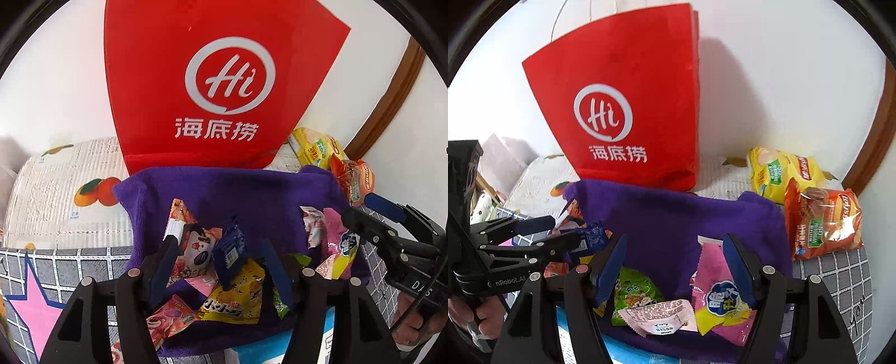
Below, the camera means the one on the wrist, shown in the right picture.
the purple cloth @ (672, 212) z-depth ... 25 centimeters
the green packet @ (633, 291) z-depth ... 15 centimeters
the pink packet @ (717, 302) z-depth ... 13 centimeters
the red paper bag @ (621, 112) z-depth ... 17 centimeters
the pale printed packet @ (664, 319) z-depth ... 14 centimeters
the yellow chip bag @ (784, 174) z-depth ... 24 centimeters
